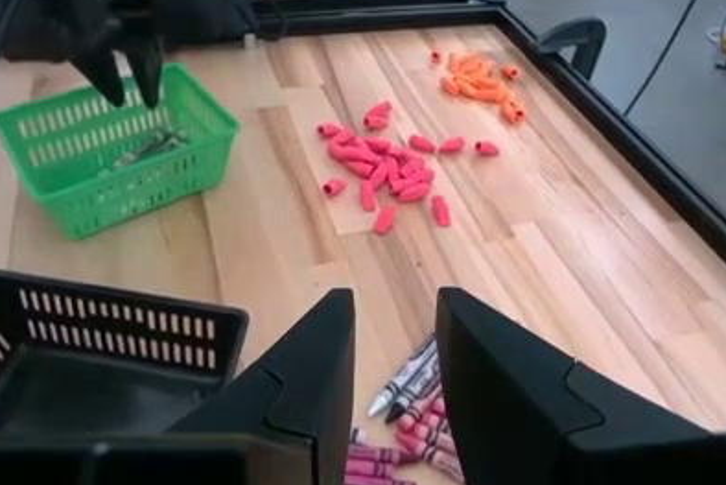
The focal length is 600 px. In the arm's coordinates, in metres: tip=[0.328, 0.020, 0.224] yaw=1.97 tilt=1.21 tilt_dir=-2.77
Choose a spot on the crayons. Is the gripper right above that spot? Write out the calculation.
Crayons: at (402, 406)
Going straight down, the gripper lands: below the picture
Error right in the picture ≈ 0.039 m
Error up in the picture ≈ 0.117 m
Picture right, in the arm's axes = (cos(yaw), sin(yaw)) = (cos(1.97), sin(1.97)) = (-0.389, 0.921)
Picture up, in the arm's axes = (-sin(yaw), cos(yaw)) = (-0.921, -0.389)
Move = error right × picture right + error up × picture up = 0.039 × (-0.389, 0.921) + 0.117 × (-0.921, -0.389) = (-0.123, -0.010) m
Goal = tip + move = (0.328, 0.020) + (-0.123, -0.010) = (0.205, 0.010) m
Length of the move = √((-0.123)² + (-0.010)²) = 0.123 m
Lined up (within 0.02 m)? 0.123 ≥ 0.02, so no
